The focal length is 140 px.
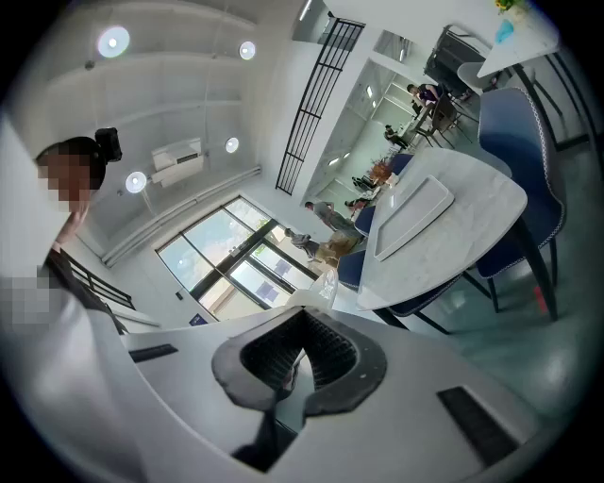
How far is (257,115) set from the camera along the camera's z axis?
377.7 cm

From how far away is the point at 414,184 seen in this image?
645mm

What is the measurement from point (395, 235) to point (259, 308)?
3547 mm

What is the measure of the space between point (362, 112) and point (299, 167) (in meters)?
3.023

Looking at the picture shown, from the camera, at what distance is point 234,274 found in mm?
3489

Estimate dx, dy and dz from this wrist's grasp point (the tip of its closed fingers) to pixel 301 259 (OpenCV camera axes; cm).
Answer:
(-3.1, 65.5, 428.9)

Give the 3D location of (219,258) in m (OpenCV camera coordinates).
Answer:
(-2.279, 0.571, 3.566)

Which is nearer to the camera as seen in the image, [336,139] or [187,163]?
[187,163]

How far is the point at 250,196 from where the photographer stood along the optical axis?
477.5cm

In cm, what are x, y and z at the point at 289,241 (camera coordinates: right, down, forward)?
(-44.1, 12.6, 463.9)

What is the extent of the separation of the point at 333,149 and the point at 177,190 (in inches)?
206.56

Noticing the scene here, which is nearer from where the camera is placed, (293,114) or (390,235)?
(390,235)

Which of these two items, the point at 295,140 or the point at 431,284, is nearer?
the point at 431,284

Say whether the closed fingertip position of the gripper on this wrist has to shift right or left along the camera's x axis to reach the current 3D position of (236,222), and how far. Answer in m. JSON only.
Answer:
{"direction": "left", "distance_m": 2.148}

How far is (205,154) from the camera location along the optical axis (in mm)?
3597

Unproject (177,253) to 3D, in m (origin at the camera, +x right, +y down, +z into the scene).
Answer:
(-3.396, 0.440, 3.149)

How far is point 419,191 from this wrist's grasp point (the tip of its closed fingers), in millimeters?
721

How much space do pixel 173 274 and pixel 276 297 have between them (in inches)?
107.12

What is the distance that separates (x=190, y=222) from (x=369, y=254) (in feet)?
15.502

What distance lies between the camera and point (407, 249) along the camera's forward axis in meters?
0.432

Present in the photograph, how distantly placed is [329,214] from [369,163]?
13.440 feet

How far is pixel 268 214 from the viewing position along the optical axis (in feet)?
15.894

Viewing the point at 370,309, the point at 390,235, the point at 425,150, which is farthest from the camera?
the point at 425,150

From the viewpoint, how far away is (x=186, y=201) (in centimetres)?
336.4

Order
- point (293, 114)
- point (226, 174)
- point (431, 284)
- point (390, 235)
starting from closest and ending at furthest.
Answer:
point (431, 284) < point (390, 235) < point (293, 114) < point (226, 174)

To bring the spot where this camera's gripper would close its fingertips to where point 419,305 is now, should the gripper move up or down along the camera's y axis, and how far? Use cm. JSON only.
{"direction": "down", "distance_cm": 27.3}

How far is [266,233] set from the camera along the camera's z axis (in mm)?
4520
